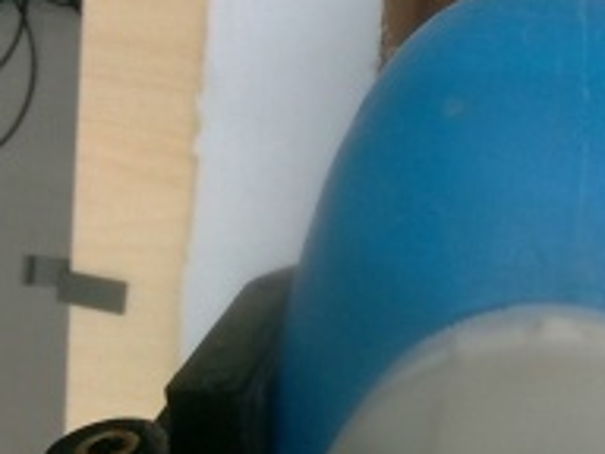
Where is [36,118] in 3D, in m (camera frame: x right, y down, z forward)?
(-0.409, -0.169, 1.192)

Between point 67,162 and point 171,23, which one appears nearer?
point 171,23

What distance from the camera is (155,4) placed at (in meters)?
0.445

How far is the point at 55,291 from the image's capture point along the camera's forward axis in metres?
0.490

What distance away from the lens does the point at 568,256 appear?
6.3cm

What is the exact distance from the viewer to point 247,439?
74 mm

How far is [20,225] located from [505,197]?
1238mm

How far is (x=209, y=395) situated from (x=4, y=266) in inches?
48.95

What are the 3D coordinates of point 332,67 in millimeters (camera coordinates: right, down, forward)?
(19, -92, 406)

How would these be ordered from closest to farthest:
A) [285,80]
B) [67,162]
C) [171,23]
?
[285,80], [171,23], [67,162]

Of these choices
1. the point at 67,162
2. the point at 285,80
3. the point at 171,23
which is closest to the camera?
the point at 285,80

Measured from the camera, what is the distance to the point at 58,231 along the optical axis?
1197mm

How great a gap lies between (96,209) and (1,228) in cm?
83.4

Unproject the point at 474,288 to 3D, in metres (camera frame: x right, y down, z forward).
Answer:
(0.016, 0.006, 0.064)

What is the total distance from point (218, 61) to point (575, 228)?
0.379m

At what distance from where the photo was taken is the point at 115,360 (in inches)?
18.49

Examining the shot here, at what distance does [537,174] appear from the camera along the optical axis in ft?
0.217

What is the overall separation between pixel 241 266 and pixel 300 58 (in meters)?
0.128

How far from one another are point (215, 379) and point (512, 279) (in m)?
0.033

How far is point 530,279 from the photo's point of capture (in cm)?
6.3

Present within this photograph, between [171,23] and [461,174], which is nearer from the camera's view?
[461,174]

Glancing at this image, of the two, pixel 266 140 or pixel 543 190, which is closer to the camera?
pixel 543 190

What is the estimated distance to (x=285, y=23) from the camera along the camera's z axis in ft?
1.351
